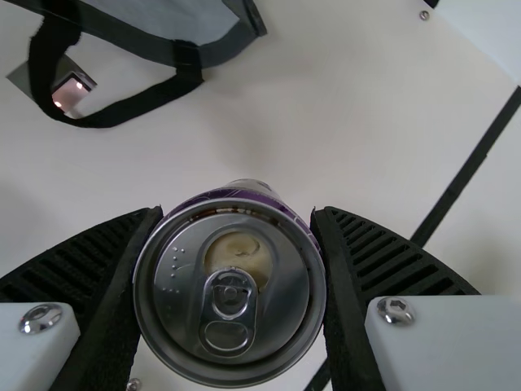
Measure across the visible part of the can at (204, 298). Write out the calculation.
Actual size ≈ 5.4 cm
Edges: (139, 323), (319, 254)
Apparent size = sqrt((319 - 139)^2 + (323 - 254)^2) = 193 px
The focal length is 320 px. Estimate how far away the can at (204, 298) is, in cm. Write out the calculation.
Distance = focal length * actual size / apparent size = 320 * 5.4 / 193 = 9.0 cm
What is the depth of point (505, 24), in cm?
38.8
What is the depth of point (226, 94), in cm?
36.7
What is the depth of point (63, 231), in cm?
32.1
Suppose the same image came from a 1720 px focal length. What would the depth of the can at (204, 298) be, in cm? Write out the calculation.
Distance = focal length * actual size / apparent size = 1720 * 5.4 / 193 = 48.1 cm
